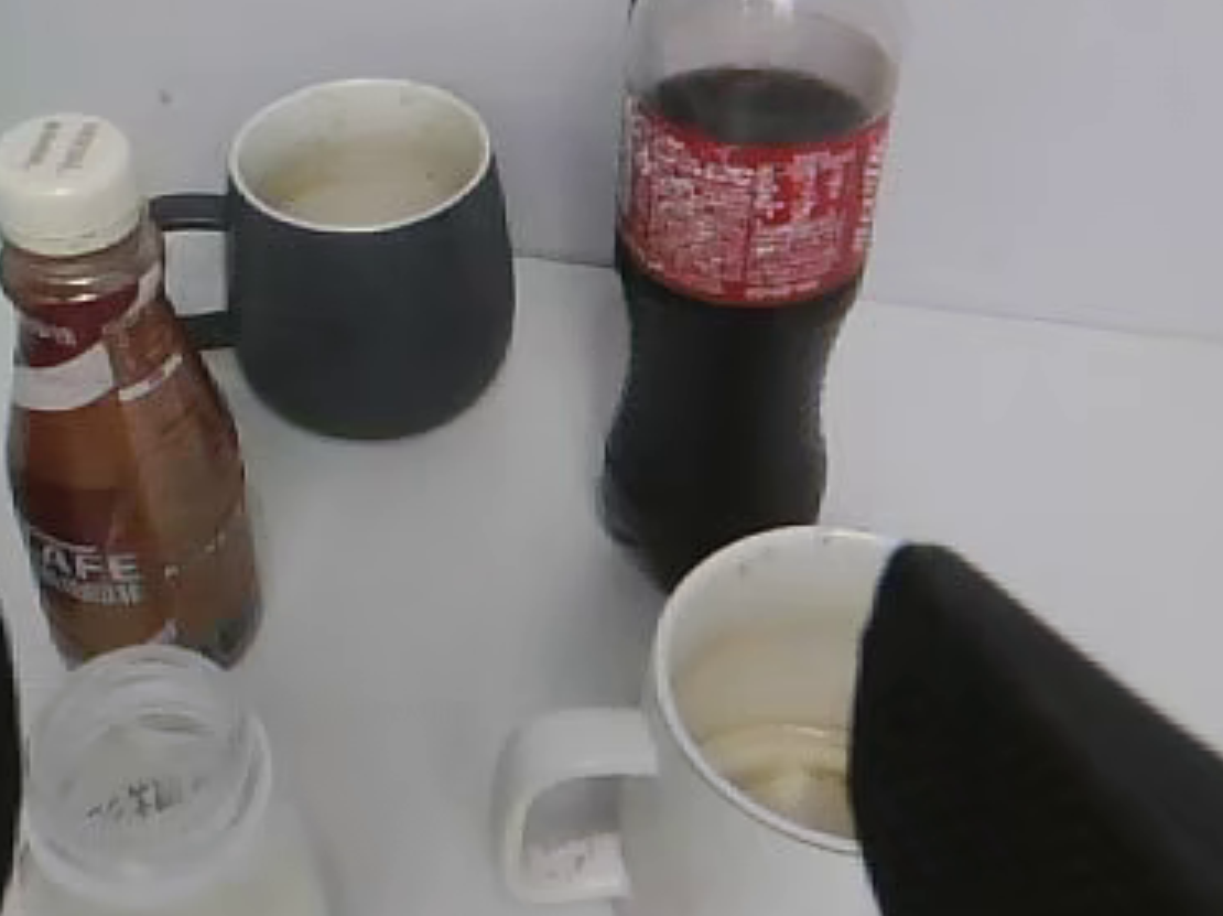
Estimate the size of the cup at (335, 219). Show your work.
Physical span ≈ 10.6 cm
Opposite edges: (298, 95), (399, 434)
Apparent span = √((399 - 298)² + (434 - 95)²) = 354 px
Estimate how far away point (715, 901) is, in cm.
32.3
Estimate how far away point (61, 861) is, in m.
0.249
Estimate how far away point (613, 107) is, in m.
0.514
